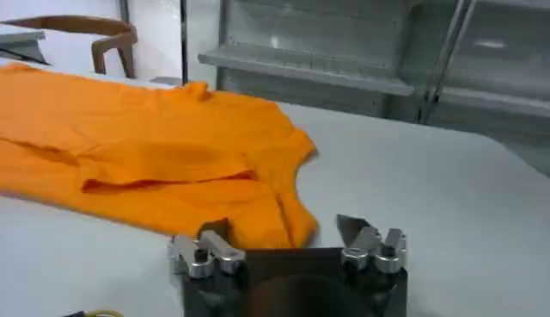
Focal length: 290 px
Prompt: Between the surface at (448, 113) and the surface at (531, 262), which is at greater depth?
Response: surface at (448, 113)

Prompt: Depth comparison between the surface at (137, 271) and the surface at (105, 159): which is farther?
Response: surface at (105, 159)

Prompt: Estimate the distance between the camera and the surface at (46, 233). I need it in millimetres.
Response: 205

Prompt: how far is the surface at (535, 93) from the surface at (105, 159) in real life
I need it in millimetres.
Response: 1553

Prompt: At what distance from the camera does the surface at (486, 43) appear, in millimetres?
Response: 1111

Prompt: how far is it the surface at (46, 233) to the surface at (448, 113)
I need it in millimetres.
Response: 1359

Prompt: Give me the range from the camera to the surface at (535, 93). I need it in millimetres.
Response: 1170

